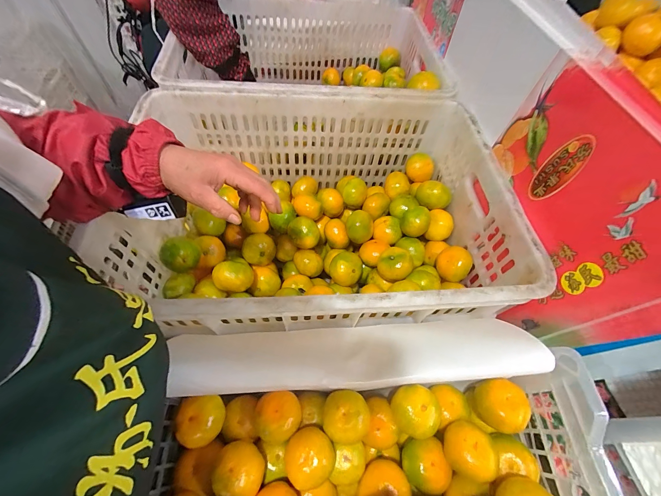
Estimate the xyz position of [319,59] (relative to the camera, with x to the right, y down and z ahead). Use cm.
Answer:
(-3.4, -60.0, 89.1)

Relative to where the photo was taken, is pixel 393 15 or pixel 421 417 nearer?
pixel 421 417

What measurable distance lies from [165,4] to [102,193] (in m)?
0.51

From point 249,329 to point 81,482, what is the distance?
242 millimetres

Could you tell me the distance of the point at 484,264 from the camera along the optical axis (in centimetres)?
49.1

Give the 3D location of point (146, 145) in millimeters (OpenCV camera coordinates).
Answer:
(-203, -113, 308)

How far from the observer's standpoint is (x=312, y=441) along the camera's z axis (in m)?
0.35

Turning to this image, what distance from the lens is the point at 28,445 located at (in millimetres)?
151

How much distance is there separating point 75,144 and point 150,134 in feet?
0.23

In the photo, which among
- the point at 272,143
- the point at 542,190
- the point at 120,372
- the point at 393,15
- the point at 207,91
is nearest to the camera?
the point at 120,372

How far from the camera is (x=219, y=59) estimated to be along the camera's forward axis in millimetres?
638

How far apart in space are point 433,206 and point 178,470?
1.923 feet

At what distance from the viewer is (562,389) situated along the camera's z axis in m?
0.33

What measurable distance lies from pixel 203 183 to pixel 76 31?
2.19 metres

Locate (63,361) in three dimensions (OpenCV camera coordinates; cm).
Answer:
(-16.4, 7.0, 17.1)

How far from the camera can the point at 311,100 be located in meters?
0.53

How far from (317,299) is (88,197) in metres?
0.28

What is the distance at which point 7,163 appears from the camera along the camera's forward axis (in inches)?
8.05

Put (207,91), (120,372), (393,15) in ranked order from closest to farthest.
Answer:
(120,372), (207,91), (393,15)

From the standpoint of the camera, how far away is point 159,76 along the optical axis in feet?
1.69

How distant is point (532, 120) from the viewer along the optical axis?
402 millimetres
